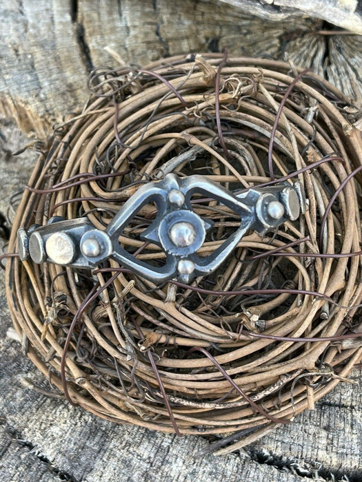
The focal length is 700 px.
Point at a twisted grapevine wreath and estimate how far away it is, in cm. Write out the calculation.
Pixel: (227, 310)
Endpoints: (161, 429), (240, 60)
Size in the image = √((240 − 161)² + (429 − 60)²) = 377 px
True size ≈ 8.7 cm
Distance from the camera = focal length × true size / size in the image = 700 × 8.7 / 377 = 16.2 cm
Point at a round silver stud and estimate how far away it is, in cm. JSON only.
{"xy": [60, 248], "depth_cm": 13.9}
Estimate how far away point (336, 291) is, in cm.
15.9
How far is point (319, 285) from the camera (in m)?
0.154
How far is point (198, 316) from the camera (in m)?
0.157
